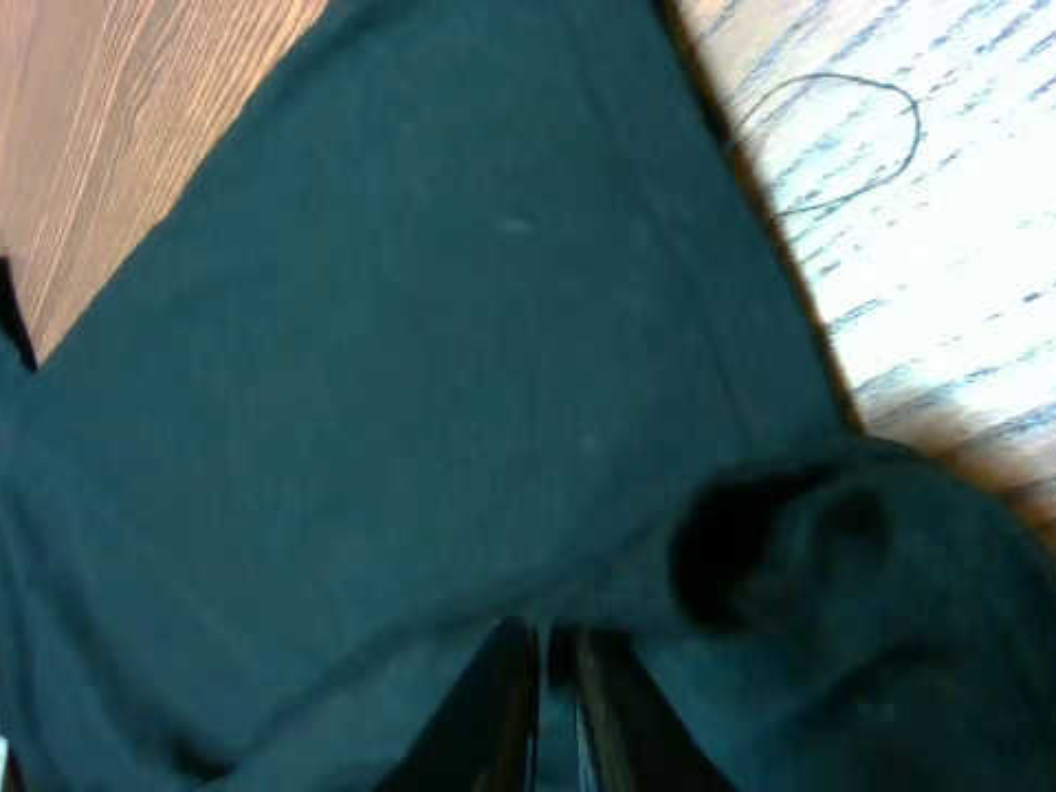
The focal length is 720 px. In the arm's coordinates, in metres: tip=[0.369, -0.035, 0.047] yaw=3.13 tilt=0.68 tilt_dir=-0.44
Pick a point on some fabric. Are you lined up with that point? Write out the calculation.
Fabric: pixel (370, 430)
Spot straight below the gripper: (713, 541)
Offset right in the picture: about -0.107 m
Offset up in the picture: about 0.006 m
Picture right, in the arm's axes = (cos(yaw), sin(yaw)) = (cos(3.13), sin(3.13)) = (-1.000, 0.012)
Picture up, in the arm's axes = (-sin(yaw), cos(yaw)) = (-0.012, -1.000)
Move = offset right * picture right + offset up * picture up = -0.107 * (-1.000, 0.012) + 0.006 * (-0.012, -1.000) = (0.107, -0.007) m
Goal = tip + move = (0.369, -0.035) + (0.107, -0.007) = (0.476, -0.042) m
Distance to move = sqrt(0.107^2 + (-0.007)^2) = 0.107 m
Lined up (within 0.02 m)? 0.107 >= 0.02, so no
